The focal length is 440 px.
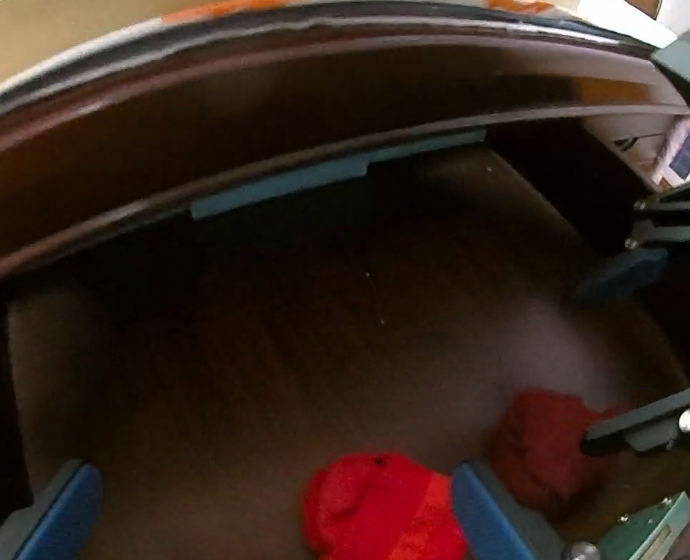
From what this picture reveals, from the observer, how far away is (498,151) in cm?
34.7

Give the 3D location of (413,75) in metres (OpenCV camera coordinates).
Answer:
(0.030, -0.085, 0.165)

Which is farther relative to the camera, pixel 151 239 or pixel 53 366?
pixel 151 239

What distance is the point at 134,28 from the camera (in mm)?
104

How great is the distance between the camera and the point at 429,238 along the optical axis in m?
0.282

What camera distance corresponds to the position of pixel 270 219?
10.81 inches

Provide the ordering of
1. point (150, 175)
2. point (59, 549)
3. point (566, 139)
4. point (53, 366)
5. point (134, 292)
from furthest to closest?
1. point (566, 139)
2. point (134, 292)
3. point (53, 366)
4. point (150, 175)
5. point (59, 549)

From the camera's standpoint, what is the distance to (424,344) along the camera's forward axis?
0.231 metres

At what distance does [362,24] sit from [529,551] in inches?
6.31

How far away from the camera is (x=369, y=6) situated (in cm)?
13.5

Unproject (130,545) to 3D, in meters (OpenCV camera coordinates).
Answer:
(-0.089, 0.111, 0.144)

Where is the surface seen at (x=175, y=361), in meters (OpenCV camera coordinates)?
(-0.085, 0.040, 0.205)

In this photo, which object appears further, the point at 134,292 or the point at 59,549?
the point at 134,292

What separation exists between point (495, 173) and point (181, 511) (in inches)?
12.89

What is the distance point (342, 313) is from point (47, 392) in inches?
6.46

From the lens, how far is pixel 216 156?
15.5cm

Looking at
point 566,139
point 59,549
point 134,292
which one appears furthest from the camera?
point 566,139

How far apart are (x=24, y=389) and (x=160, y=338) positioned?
82 millimetres

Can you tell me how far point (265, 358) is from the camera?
213 millimetres

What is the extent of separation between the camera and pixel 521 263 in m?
0.281

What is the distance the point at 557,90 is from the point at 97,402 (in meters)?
0.305

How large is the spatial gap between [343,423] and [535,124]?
0.269 m

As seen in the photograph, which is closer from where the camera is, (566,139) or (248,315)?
(248,315)
